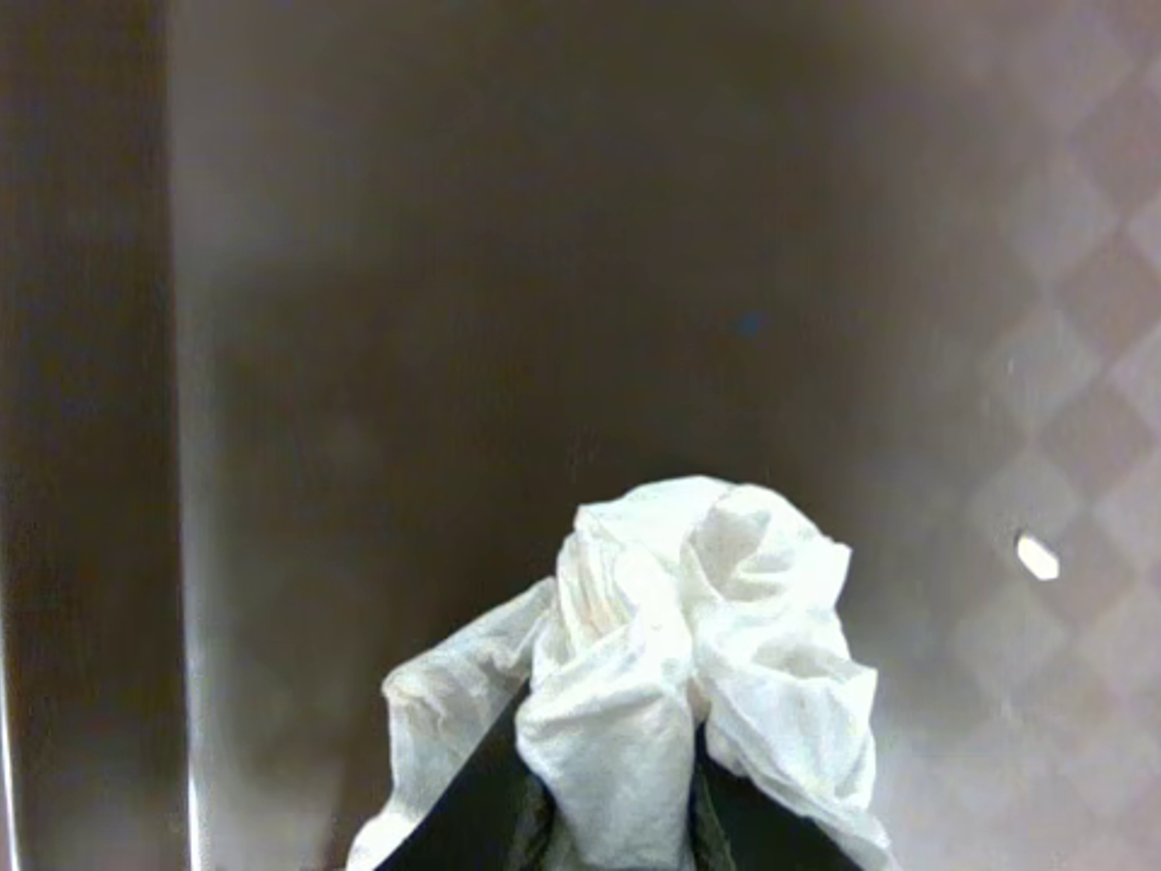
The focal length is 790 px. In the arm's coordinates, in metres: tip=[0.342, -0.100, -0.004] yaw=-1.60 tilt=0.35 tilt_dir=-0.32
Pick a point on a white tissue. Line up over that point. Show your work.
White tissue: pixel (738, 593)
Spot straight below the gripper: (599, 715)
Gap right in the image ≈ 0.014 m
Gap up in the image ≈ 0.017 m
Image right, in the arm's axes = (cos(yaw), sin(yaw)) = (cos(-1.60), sin(-1.60)) = (-0.029, -1.000)
Image up, in the arm's axes = (-sin(yaw), cos(yaw)) = (1.000, -0.029)
Move = gap right · image right + gap up · image up = 0.014 · (-0.029, -1.000) + 0.017 · (1.000, -0.029) = (0.017, -0.014) m
New position = tip + move = (0.342, -0.100) + (0.017, -0.014) = (0.359, -0.114) m
Length of the move = √(0.017² + (-0.014)²) = 0.022 m
Lined up before the move (within 0.02 m)? 0.022 ≥ 0.02, so no
